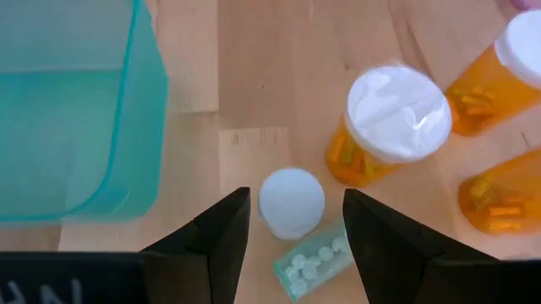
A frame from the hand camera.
What direction, left or right, puts the gripper in line with the wider amber bottle?
Answer: right
How far in front of the end effector tip, along its axis, is the wider amber bottle? Report lengths in inches. Digits only.
Answer: 0.6
